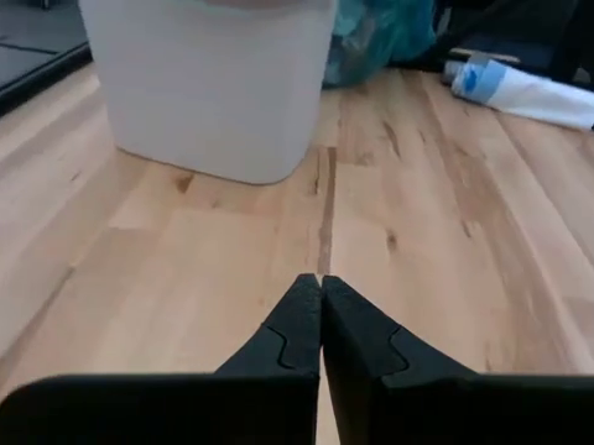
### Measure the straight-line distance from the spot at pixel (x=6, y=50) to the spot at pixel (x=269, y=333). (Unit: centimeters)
about 349.9 cm

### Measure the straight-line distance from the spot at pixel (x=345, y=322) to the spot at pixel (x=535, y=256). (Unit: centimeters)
about 32.9 cm

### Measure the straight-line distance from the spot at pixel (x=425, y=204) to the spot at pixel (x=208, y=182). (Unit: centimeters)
about 20.4 cm

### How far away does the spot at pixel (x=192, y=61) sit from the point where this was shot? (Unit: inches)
about 12.2 in

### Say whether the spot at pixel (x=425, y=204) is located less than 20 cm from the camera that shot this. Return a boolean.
false

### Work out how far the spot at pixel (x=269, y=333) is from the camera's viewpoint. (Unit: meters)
about 0.072 m

